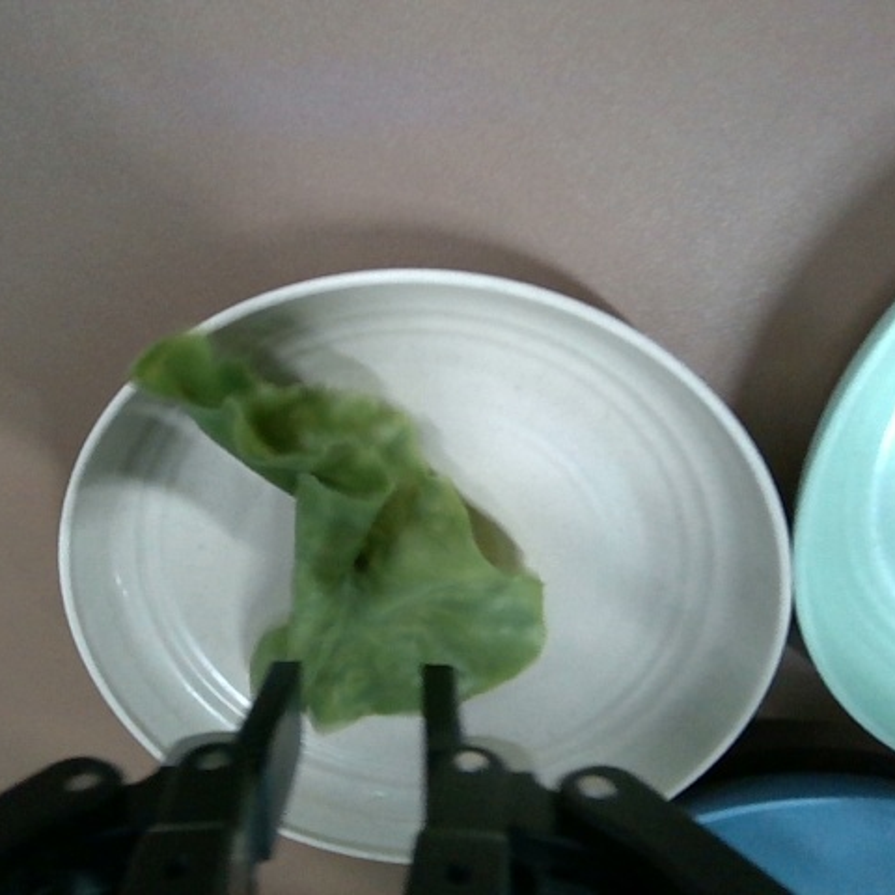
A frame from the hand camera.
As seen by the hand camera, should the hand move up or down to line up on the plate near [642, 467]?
up
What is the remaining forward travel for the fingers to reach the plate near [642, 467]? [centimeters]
2.8
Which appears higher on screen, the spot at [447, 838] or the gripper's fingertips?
the gripper's fingertips
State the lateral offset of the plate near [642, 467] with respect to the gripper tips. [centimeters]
7.2 right
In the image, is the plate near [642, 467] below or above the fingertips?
above
